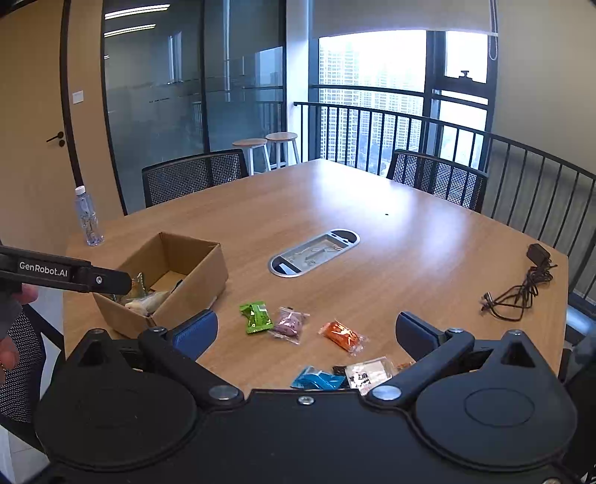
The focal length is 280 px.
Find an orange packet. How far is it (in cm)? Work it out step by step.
Position in the image: (343, 337)
Endpoints: (325, 324), (360, 348)
Span in the image = sqrt((360 - 325)^2 + (348 - 324)^2) = 42 px
Physical span: about 6.8 cm
Depth = focal length * physical span / span in the image = 280 * 6.8 / 42 = 45.3 cm
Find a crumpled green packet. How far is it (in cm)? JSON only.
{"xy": [256, 317], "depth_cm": 44.3}
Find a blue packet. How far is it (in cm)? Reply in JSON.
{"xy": [317, 380], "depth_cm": 34.3}
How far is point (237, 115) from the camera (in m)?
2.29
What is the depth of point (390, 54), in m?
1.78
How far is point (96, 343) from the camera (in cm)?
6.9
